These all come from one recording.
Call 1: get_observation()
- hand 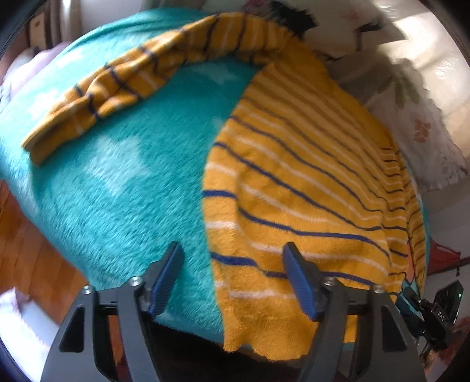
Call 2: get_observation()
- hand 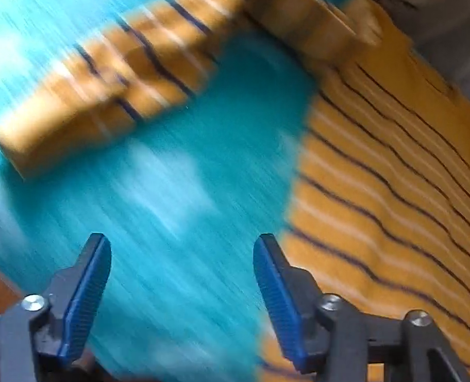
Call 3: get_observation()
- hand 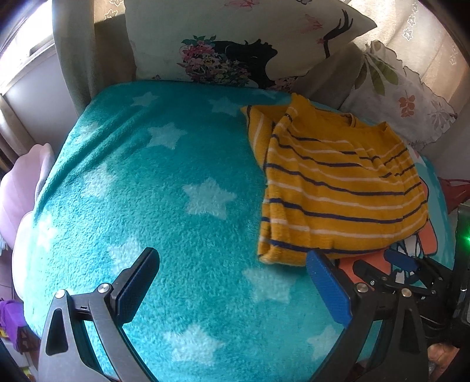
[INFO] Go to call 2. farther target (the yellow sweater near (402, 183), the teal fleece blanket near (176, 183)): the yellow sweater
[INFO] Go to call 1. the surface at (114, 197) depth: 11.0 centimeters
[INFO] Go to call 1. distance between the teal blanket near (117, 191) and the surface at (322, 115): 27.2 centimeters
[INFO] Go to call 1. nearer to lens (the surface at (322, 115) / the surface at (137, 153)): the surface at (137, 153)
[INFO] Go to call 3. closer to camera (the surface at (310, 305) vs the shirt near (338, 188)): the surface at (310, 305)
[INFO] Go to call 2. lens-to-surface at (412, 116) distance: 31.9 centimeters
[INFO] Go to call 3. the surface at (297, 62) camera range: 23.2 centimeters
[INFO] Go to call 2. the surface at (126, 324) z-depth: 15.4 centimeters
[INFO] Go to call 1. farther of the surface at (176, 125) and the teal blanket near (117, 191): the surface at (176, 125)
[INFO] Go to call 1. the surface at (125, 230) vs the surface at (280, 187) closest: the surface at (125, 230)
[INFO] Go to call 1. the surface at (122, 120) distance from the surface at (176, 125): 5.2 centimeters
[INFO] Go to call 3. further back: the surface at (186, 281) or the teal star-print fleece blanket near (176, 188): the teal star-print fleece blanket near (176, 188)
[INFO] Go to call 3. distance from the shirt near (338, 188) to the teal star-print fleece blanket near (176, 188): 20.2 centimeters
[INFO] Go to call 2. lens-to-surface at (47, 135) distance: 13.9 centimeters
